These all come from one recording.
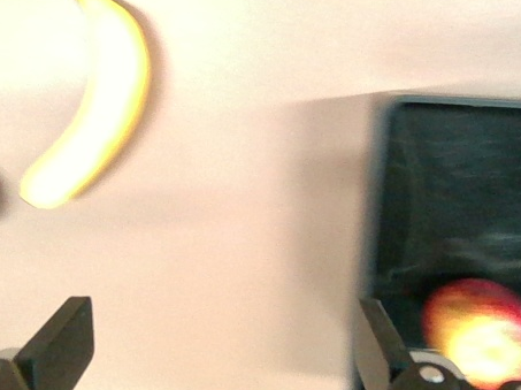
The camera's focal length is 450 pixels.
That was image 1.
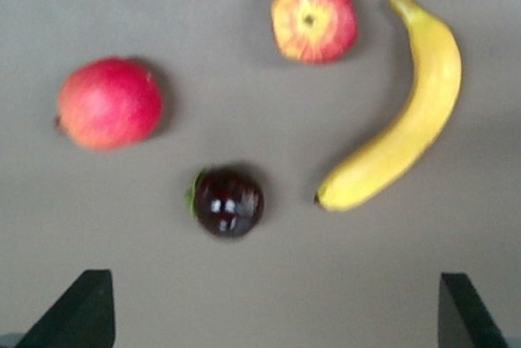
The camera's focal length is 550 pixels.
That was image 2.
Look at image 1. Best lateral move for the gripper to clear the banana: right.
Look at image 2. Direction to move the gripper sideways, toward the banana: right.
